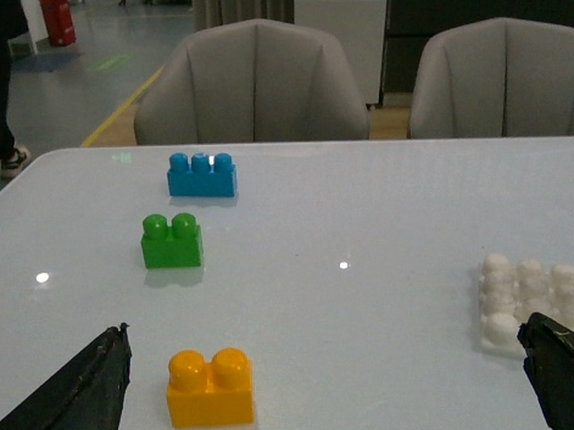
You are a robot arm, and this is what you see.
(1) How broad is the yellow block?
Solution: The breadth of the yellow block is about 6.3 centimetres.
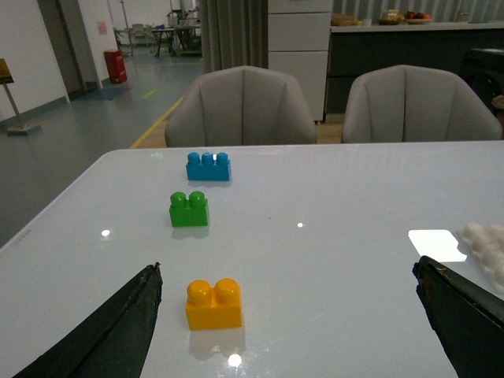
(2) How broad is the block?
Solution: The breadth of the block is about 6.3 centimetres.
